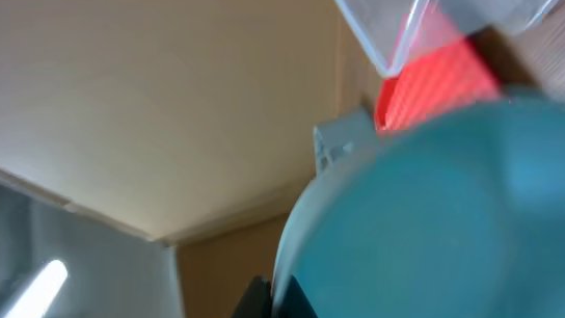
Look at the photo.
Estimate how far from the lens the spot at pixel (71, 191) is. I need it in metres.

0.80 metres

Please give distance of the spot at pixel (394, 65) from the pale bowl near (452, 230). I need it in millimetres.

138 millimetres

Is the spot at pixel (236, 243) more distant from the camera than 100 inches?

no

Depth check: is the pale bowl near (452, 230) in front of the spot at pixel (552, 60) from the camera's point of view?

yes

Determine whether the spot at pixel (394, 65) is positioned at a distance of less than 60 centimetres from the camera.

yes

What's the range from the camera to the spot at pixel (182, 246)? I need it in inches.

54 inches

